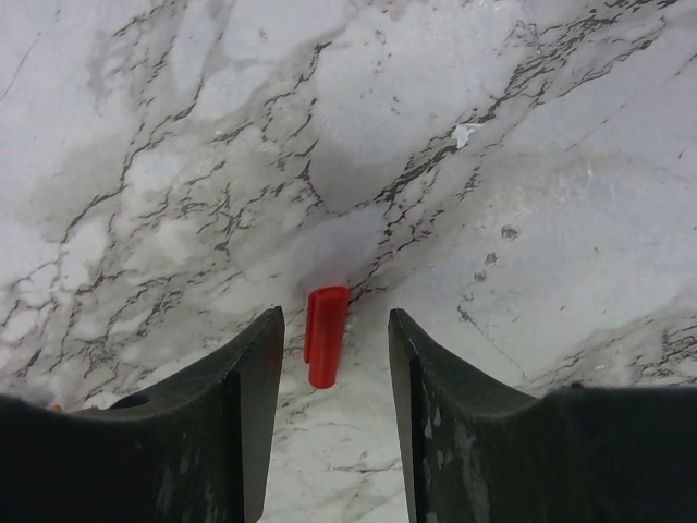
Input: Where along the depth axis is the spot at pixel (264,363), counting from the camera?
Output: 116mm
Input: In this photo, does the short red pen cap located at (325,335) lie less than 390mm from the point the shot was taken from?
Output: yes
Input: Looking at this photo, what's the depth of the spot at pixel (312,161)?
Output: 145mm
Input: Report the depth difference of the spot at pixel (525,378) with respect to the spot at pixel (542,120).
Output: 36mm
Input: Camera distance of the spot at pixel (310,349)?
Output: 165mm
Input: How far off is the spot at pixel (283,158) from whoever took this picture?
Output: 145mm
